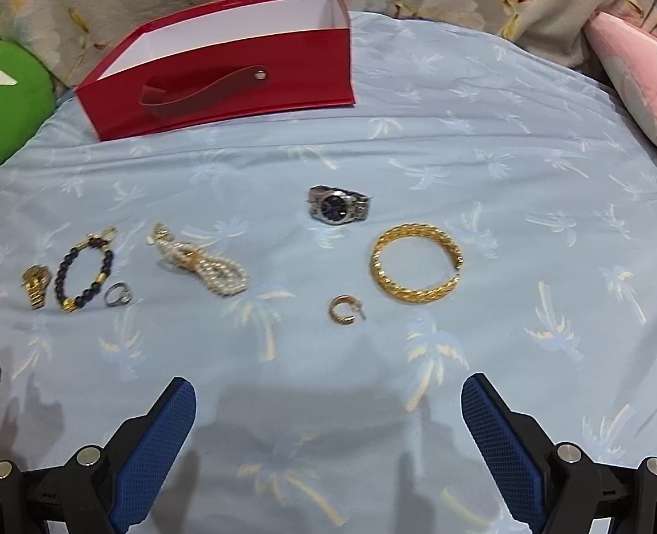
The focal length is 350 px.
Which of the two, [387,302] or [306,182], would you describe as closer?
[387,302]

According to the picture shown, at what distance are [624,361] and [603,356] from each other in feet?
0.07

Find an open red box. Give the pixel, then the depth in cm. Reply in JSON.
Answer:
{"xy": [219, 69], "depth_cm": 31.2}

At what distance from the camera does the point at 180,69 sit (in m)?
0.30

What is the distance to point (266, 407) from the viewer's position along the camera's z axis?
16.2 centimetres

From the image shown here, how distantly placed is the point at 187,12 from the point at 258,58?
28.1 centimetres

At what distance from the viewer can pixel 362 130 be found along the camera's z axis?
326 mm

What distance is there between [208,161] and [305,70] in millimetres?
141

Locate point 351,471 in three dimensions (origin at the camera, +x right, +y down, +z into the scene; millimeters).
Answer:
(11, 92, 141)

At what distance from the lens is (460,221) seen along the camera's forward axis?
0.792 feet

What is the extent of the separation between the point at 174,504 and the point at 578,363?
233 millimetres

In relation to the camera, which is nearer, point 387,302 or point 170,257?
point 387,302

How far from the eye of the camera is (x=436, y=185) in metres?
0.27

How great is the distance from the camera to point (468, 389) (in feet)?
0.35

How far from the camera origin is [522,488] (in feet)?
0.21

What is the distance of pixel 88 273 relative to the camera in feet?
0.74

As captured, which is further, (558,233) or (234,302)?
(558,233)

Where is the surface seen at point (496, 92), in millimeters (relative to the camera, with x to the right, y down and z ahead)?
(230, -246, 407)

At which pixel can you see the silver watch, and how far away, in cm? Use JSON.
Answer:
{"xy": [339, 204], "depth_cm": 23.8}
